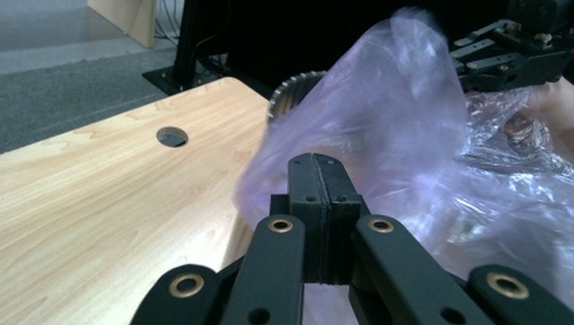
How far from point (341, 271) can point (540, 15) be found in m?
0.291

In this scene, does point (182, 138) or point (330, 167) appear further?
point (182, 138)

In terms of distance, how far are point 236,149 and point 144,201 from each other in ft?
0.582

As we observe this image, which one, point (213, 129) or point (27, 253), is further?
point (213, 129)

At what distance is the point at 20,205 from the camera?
32.0 cm

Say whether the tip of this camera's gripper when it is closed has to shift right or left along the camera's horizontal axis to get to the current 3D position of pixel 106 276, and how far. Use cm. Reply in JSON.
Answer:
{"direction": "left", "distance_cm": 19.6}

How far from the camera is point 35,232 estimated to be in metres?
0.307

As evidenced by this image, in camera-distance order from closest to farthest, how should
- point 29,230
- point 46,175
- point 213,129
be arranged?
point 29,230, point 46,175, point 213,129

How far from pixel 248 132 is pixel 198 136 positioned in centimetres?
9.7

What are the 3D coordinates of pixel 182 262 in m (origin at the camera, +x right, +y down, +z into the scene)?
(-0.120, 0.116, 0.340)

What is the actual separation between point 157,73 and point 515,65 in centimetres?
175.1

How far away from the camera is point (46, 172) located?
1.171ft

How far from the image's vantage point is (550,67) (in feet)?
0.776

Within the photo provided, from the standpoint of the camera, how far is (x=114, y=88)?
1.475 metres

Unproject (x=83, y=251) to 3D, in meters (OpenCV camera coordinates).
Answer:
(-0.216, 0.095, 0.310)

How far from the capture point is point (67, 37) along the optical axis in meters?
1.634

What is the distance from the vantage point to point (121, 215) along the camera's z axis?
352 mm

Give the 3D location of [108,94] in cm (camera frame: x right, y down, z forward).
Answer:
(-87.0, -33.4, 143.6)

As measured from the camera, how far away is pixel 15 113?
1171 mm

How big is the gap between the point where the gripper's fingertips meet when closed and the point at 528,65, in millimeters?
235

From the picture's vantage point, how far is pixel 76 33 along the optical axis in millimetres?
1696

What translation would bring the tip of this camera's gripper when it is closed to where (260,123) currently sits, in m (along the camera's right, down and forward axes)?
(-0.060, -0.082, 0.472)

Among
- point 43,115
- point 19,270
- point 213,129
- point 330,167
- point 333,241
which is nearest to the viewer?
point 333,241

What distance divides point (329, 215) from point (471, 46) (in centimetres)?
26.5

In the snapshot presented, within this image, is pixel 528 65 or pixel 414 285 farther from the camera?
pixel 528 65

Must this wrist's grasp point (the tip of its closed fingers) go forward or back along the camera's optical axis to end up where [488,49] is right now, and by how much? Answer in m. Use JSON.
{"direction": "forward", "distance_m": 0.145}

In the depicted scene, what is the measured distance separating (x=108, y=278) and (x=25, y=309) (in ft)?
0.214
